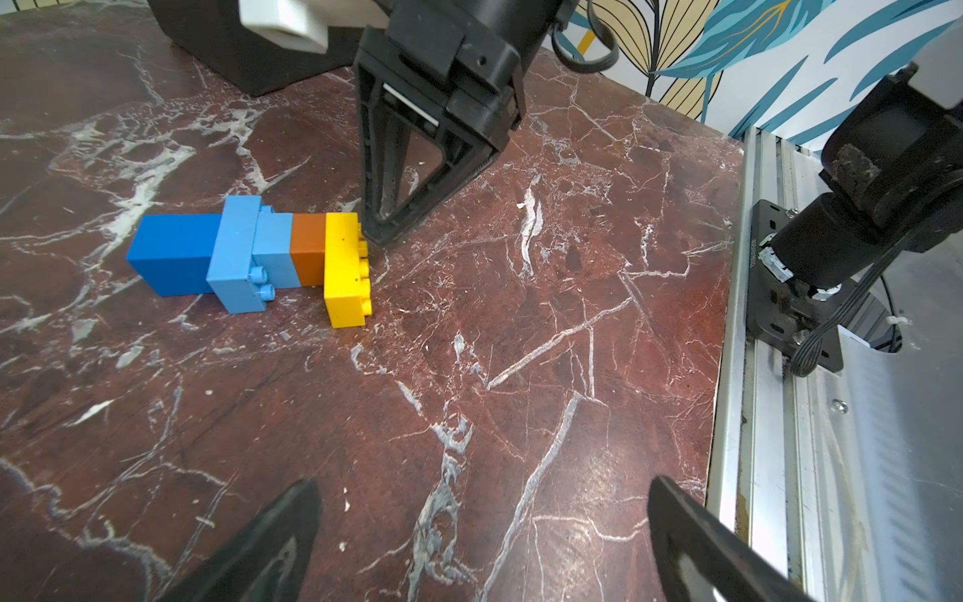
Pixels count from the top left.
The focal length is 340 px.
lateral offset of the orange block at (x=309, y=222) from the gripper fingers? left by 108 mm
how much further forward from the jaw tips to the orange block 147 mm
Please tell me how far I should go up or down in the gripper's own frame to center on the orange block. up by 32 mm
